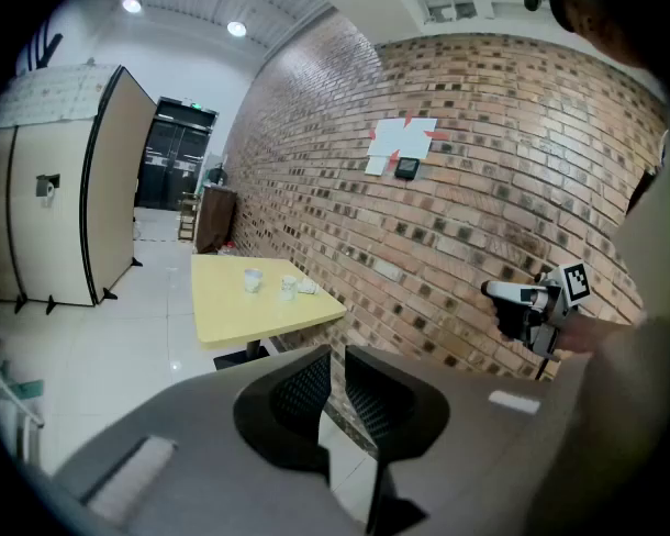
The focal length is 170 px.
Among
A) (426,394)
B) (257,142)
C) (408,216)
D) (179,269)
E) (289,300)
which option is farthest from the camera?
(257,142)

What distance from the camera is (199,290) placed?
0.504m

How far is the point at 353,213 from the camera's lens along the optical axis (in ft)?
2.597

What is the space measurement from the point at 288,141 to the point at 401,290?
1544mm

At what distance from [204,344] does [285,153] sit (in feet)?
5.040

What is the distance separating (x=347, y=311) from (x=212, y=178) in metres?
3.432

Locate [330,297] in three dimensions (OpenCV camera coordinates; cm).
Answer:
(-2.5, 15.1, 84.9)

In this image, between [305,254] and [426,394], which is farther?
[305,254]

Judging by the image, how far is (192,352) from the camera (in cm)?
89.3

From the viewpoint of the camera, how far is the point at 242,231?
1876 millimetres

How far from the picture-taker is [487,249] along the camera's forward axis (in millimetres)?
433

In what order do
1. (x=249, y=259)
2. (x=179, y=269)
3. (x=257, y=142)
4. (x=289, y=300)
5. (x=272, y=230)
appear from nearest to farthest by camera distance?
(x=289, y=300) < (x=249, y=259) < (x=272, y=230) < (x=179, y=269) < (x=257, y=142)

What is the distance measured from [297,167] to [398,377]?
1.377m

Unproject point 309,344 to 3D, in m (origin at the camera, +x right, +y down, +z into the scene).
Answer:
(-0.165, 0.491, 1.004)

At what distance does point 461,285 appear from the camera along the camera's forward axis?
0.488 m

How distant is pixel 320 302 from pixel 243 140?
340.5 centimetres

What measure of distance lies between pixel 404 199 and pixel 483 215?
305 mm

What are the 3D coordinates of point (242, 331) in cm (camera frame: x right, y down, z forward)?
(-27.5, 18.8, 43.8)

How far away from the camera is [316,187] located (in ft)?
3.179

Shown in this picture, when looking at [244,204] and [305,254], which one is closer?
[305,254]

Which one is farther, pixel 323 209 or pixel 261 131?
pixel 261 131

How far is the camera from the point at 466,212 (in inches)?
18.60

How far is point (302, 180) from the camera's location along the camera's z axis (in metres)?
1.074
